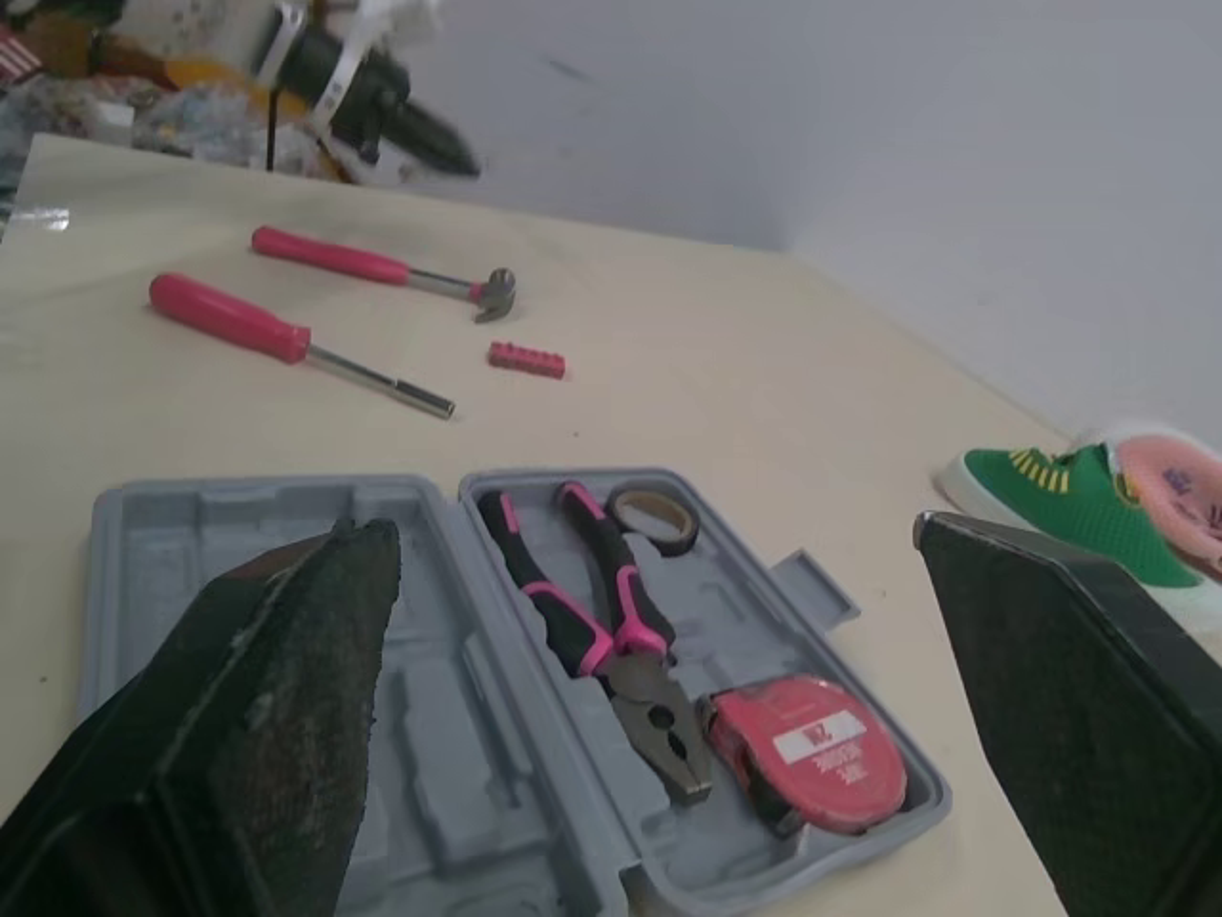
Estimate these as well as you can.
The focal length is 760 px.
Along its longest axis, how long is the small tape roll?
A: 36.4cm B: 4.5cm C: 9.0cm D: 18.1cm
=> B: 4.5cm
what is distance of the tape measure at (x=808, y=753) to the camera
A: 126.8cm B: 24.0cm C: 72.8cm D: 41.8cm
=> B: 24.0cm
